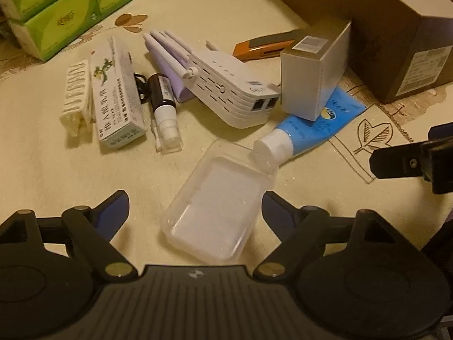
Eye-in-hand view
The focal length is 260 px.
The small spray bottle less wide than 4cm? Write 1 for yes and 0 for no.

1

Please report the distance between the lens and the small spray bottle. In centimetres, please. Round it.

23cm.

